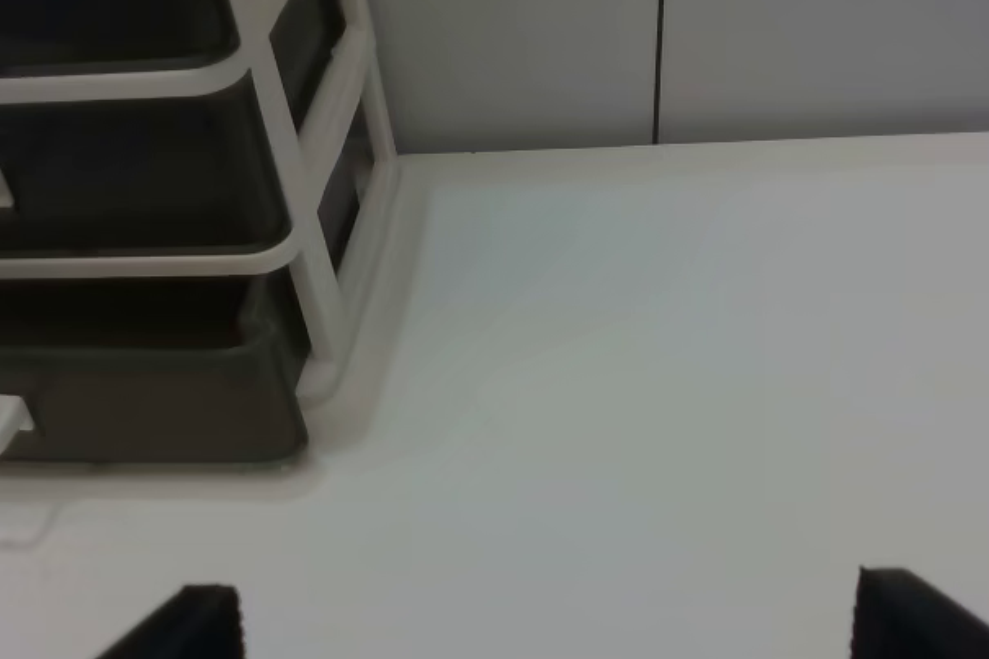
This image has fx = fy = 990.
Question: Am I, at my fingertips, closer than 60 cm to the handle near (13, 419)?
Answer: Yes.

